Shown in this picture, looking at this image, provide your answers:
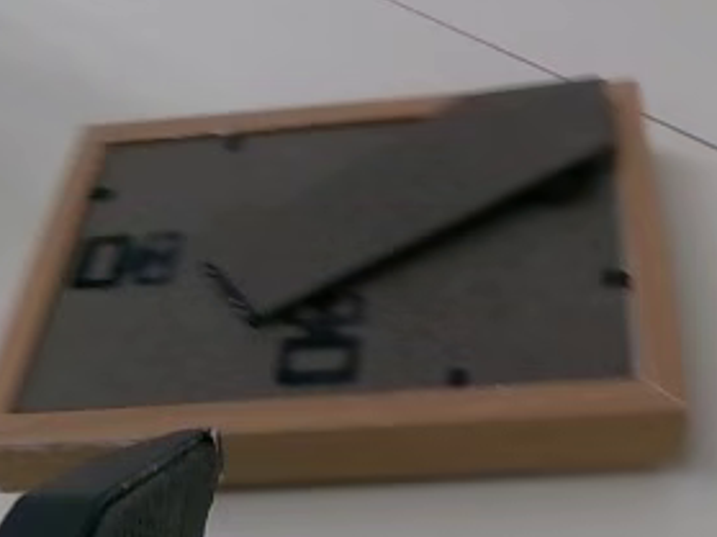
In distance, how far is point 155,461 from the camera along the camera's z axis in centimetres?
8.8

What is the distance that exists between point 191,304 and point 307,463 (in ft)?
0.174

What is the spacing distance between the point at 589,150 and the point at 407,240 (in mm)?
53

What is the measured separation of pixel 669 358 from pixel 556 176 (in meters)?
0.062

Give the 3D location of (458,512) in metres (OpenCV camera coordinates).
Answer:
(0.024, 0.058, 0.234)

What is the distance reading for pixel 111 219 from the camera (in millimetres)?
290

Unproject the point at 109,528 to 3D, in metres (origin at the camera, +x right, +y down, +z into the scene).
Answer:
(-0.018, 0.019, 0.074)

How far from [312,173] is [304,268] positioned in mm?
38

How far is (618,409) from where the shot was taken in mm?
212

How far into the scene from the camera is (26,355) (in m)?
0.257

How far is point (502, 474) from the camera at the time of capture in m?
0.239

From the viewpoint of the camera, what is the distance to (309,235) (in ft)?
0.875

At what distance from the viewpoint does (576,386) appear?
0.220 metres

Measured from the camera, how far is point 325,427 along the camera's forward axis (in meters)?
0.230

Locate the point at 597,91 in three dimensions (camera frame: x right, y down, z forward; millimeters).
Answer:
(65, -48, 272)

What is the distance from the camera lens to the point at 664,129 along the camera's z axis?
12.18 inches

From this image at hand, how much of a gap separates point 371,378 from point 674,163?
4.97 inches

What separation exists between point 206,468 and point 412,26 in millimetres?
288
